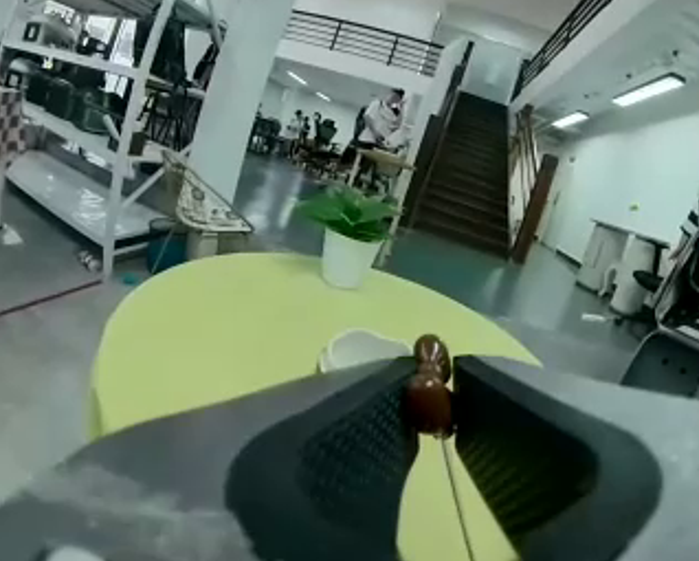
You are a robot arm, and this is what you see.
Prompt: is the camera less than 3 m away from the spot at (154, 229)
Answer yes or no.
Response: yes

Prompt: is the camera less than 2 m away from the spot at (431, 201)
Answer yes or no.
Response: no

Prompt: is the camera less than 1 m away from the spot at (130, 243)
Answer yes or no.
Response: no

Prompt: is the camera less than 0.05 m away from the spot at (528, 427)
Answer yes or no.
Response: no

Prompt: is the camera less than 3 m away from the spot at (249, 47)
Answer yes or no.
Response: yes

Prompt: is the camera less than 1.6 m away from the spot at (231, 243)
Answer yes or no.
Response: no

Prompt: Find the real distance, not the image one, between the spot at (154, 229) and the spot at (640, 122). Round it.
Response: approximately 4.7 m

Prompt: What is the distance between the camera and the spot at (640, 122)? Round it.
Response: approximately 2.6 m

